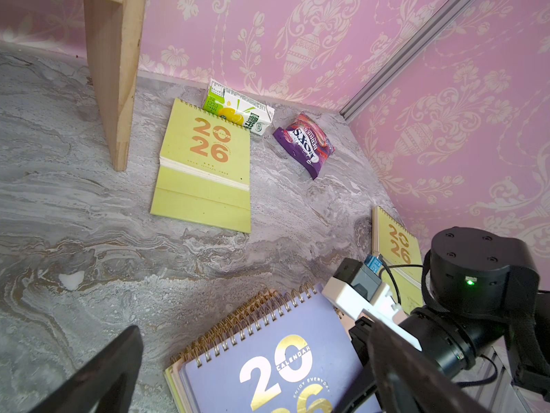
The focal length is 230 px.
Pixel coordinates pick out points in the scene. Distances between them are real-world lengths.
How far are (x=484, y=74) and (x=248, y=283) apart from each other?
715 millimetres

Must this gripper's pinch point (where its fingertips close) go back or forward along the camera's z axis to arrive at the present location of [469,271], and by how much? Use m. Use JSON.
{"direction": "forward", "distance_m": 0.120}

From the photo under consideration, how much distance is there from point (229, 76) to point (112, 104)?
0.335 metres

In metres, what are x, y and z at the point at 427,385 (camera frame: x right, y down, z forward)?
(0.042, 0.047, 0.068)

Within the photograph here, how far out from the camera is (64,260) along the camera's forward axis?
0.227 meters

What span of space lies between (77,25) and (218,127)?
247mm

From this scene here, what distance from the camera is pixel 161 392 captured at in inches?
9.01

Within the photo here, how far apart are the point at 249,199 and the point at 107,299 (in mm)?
233

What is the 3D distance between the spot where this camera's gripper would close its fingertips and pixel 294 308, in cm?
15.3

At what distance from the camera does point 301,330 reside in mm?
234

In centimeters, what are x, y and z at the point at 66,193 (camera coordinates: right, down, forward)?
(-24.6, -1.4, 25.2)

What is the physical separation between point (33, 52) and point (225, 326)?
0.451 metres

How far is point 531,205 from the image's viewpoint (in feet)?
1.839

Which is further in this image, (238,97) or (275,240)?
(238,97)

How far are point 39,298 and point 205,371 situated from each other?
0.566 feet

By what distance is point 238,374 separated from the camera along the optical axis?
0.213 m

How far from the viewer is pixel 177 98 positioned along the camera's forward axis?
0.395 m

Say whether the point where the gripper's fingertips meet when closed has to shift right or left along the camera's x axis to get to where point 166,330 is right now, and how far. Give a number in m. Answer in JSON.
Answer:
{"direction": "left", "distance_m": 0.115}

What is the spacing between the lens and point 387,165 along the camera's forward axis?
0.774 meters

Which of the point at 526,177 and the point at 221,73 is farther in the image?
the point at 526,177

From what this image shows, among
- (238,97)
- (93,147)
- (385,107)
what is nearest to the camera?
(93,147)

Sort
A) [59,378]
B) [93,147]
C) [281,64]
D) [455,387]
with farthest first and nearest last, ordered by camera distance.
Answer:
1. [281,64]
2. [93,147]
3. [59,378]
4. [455,387]

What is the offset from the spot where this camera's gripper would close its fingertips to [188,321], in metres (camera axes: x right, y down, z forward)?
(-0.096, 0.079, 0.174)

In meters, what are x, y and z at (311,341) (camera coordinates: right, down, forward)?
(0.035, 0.124, 0.233)

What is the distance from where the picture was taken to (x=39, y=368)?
188 millimetres

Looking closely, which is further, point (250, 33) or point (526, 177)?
point (526, 177)

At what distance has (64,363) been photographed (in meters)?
0.198
